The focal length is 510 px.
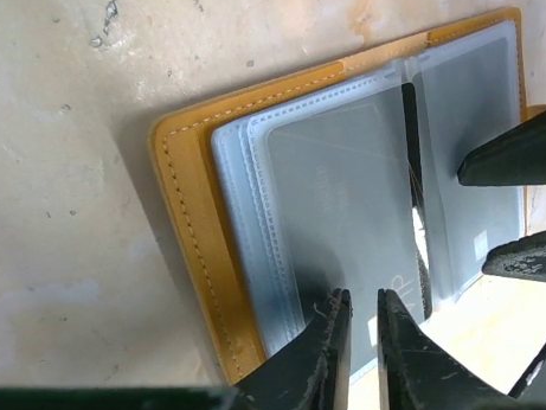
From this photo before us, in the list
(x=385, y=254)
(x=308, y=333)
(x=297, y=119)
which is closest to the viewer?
(x=308, y=333)

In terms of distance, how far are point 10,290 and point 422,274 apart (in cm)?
12.2

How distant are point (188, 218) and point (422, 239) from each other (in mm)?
86

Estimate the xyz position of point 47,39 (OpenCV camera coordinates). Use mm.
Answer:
(-42, -31, 108)

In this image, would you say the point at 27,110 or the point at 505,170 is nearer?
the point at 27,110

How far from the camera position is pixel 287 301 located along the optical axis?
0.141 meters

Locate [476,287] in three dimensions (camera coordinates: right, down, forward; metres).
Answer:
(0.090, 0.036, 0.213)

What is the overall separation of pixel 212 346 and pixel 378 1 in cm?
11.1

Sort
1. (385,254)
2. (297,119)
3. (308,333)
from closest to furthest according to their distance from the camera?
(308,333) < (297,119) < (385,254)

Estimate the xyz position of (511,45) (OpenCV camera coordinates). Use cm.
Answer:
(9.1, -6.1, 18.6)

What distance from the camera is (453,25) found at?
17.2cm

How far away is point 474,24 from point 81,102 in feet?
0.446

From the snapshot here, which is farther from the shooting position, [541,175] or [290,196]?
[541,175]

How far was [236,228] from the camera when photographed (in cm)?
12.7

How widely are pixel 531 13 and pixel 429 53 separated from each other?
7.7 cm

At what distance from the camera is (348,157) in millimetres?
147

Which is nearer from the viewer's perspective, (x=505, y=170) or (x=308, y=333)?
(x=308, y=333)

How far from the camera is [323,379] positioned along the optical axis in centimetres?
8.5

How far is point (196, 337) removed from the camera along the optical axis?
13.7 cm

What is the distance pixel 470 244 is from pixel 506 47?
2.98 inches

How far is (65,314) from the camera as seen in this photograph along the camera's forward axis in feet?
0.385

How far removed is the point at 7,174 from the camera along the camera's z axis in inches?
4.23

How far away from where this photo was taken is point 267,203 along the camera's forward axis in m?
0.132
